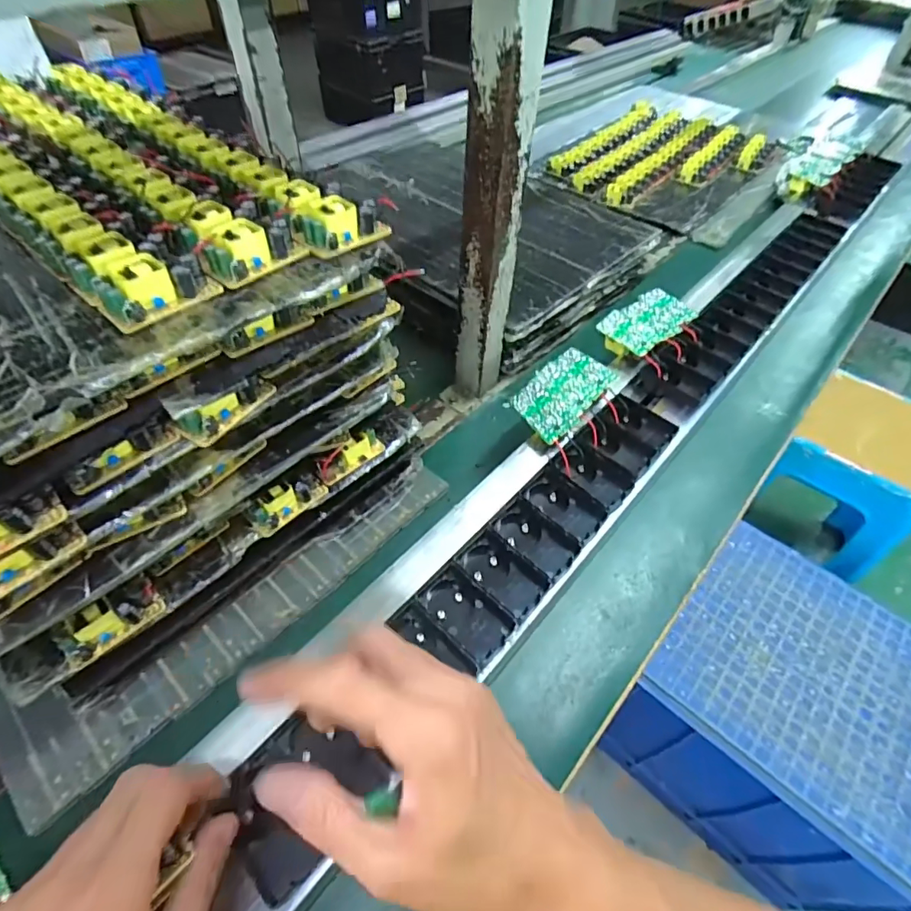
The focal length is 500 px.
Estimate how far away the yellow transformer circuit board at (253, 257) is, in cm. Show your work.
Edges: (205, 271), (291, 229)
True size ≈ 6.3 cm
Apparent size = √((291 - 205)² + (271 - 229)²) = 96 px
Distance from the camera = focal length · true size / apparent size = 500 · 6.3 / 96 = 32.8 cm
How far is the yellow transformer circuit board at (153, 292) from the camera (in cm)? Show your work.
Edges: (110, 322), (212, 278)
True size ≈ 6.7 cm
Apparent size = √((212 - 110)² + (322 - 278)²) = 111 px
Distance from the camera = focal length · true size / apparent size = 500 · 6.7 / 111 = 30.2 cm
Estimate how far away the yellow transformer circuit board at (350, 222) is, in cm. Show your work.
Edges: (302, 227), (390, 227)
True size ≈ 6.3 cm
Apparent size = 390 - 302 = 88 px
Distance from the camera = focal length · true size / apparent size = 500 · 6.3 / 88 = 35.8 cm
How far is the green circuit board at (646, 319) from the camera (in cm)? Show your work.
Edges: (610, 350), (684, 302)
True size ≈ 10.2 cm
Apparent size = √((684 - 610)² + (350 - 302)²) = 88 px
Distance from the camera = focal length · true size / apparent size = 500 · 10.2 / 88 = 58.0 cm
